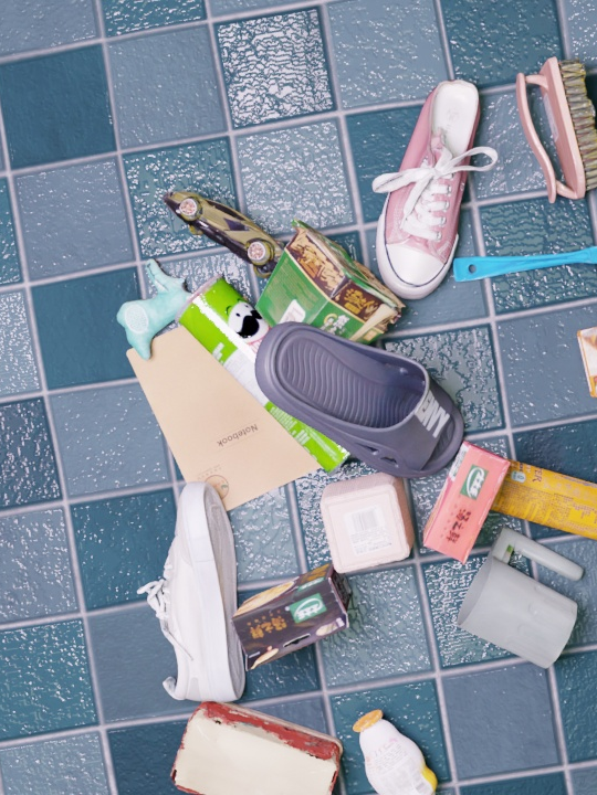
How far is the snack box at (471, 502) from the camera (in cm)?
105.1
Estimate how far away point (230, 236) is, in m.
1.062
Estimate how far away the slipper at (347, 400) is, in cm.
101.0
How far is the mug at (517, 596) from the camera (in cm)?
108.1
